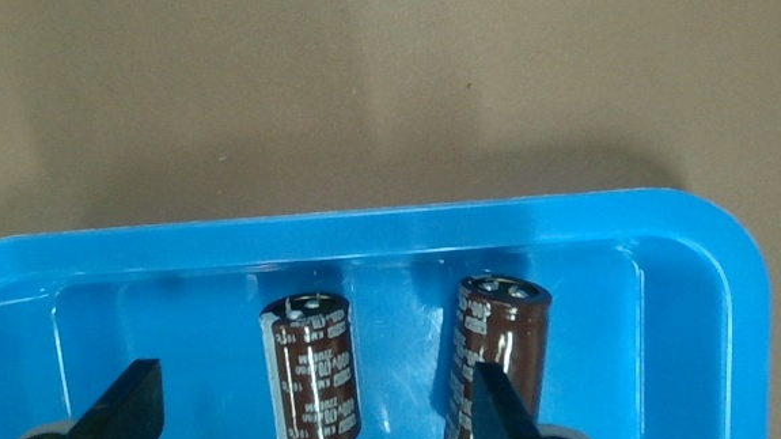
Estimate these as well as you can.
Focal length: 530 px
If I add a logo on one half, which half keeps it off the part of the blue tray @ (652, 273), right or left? Left
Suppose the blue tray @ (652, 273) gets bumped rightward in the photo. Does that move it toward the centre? No
